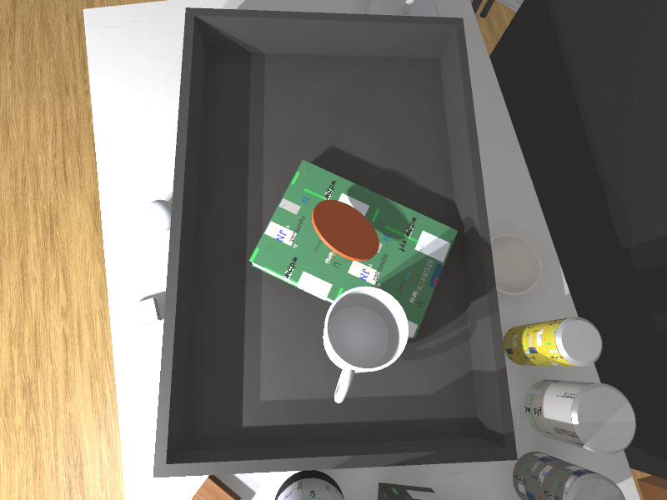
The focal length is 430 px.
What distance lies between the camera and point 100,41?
0.664 m

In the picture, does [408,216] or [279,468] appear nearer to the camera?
[279,468]

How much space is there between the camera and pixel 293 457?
1.558 ft

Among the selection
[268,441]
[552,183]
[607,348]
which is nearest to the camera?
[268,441]

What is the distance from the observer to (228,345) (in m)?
0.562

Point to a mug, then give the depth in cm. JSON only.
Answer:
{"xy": [363, 333], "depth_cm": 54.1}

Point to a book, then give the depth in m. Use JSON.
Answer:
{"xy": [331, 274], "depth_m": 0.563}

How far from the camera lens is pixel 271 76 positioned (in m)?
0.668

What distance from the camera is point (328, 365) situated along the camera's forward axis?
0.566 meters

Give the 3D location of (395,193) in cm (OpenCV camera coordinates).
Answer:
(9.2, -8.3, 63.5)

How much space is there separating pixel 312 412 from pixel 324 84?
48.3cm

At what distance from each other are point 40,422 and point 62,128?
3.360 ft

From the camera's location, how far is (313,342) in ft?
1.875

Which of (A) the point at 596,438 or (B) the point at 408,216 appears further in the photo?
(B) the point at 408,216

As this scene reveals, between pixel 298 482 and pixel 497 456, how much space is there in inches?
8.95

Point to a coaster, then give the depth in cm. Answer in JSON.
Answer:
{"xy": [345, 230], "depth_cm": 54.1}

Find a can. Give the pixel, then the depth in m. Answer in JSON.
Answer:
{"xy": [581, 414], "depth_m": 0.470}

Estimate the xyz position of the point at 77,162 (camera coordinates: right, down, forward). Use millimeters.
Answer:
(-931, -318, 1568)

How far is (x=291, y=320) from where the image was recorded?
1.892 feet

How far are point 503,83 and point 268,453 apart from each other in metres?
0.933

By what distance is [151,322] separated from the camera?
0.560 m
